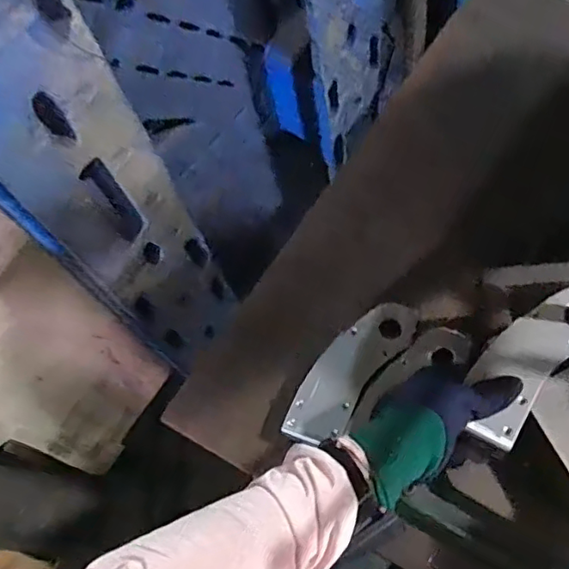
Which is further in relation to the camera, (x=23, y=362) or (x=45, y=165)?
(x=23, y=362)

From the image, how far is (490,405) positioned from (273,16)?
69.9cm

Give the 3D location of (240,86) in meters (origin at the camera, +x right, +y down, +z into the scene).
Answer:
(-0.052, -0.278, 0.963)

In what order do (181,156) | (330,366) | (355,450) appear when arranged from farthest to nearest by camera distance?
1. (181,156)
2. (330,366)
3. (355,450)

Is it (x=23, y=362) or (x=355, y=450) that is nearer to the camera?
(x=355, y=450)

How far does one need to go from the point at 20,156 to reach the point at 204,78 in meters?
0.38

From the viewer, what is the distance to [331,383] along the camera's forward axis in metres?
0.60

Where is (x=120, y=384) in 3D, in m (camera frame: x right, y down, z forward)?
(-0.304, 0.208, 1.186)

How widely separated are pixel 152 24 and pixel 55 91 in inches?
10.00

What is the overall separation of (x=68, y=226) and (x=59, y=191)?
44 millimetres

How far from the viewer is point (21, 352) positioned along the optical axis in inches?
36.90

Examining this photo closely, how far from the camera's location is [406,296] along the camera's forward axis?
0.67 m

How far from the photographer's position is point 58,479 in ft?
4.43

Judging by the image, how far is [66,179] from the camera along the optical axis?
0.64 m

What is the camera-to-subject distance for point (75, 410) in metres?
1.13

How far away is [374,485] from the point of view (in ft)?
1.32

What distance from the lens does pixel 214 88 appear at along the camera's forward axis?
92.3cm

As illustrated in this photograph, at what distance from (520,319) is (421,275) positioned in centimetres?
19.3

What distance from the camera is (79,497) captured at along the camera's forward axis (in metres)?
1.34

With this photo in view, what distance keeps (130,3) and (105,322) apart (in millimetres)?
483

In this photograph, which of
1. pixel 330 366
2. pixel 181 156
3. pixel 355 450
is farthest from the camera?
pixel 181 156

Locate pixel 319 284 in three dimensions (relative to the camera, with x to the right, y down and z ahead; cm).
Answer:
(4.4, 0.7, 66.4)
